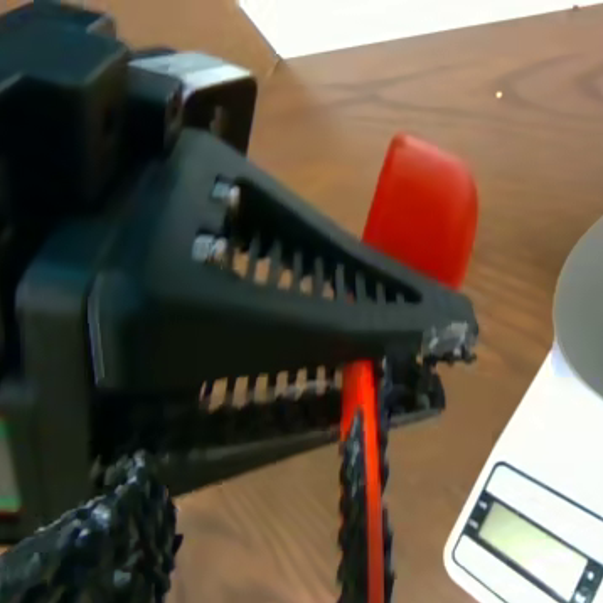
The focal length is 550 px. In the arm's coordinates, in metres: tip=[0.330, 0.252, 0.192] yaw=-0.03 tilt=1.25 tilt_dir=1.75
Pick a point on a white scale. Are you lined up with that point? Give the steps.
White scale: at (536, 549)
Spot straight below the gripper: (377, 501)
Offset right in the picture: about -0.025 m (measured parallel to the ground, though from here the point appears right of the landing spot)
Offset up in the picture: about 0.048 m (measured parallel to the ground, though from here the point appears below the landing spot)
Picture right, in the arm's axes = (cos(yaw), sin(yaw)) = (cos(-0.03), sin(-0.03)) = (1.000, -0.030)
Picture up, in the arm's axes = (-sin(yaw), cos(yaw)) = (0.030, 1.000)
Move = offset right * picture right + offset up * picture up = -0.025 * (1.000, -0.030) + 0.048 * (0.030, 1.000) = (-0.024, 0.049) m
Goal = tip + move = (0.330, 0.252) + (-0.024, 0.049) = (0.306, 0.301) m
Distance to move = sqrt((-0.024)^2 + 0.049^2) = 0.055 m
Lined up (within 0.02 m)? 0.055 >= 0.02, so no
